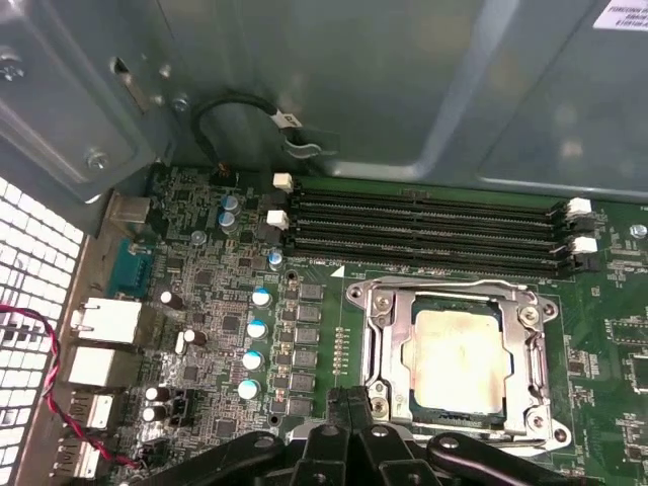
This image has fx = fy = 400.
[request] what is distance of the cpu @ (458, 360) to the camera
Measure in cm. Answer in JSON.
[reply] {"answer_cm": 17.8}
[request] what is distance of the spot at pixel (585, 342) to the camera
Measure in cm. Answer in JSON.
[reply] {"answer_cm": 18.9}
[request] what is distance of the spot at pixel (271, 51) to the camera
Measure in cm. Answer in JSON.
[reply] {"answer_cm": 14.4}
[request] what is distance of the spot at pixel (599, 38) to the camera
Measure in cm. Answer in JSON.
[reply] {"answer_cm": 12.6}
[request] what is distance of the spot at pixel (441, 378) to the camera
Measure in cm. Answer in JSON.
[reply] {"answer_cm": 17.6}
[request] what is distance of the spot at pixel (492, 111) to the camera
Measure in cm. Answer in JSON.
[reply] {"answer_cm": 16.2}
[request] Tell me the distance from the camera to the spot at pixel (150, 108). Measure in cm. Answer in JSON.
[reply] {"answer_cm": 15.4}
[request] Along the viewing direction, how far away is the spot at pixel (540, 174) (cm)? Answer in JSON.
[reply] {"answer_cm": 20.0}
